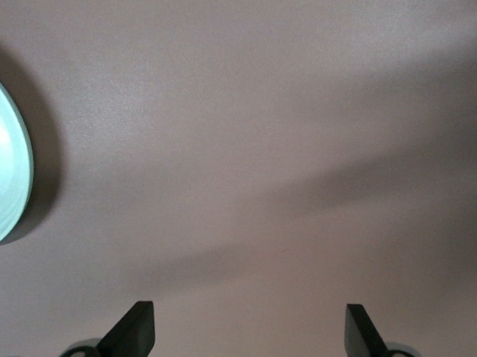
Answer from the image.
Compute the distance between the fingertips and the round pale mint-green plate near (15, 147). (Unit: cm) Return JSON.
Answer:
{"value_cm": 24.4}
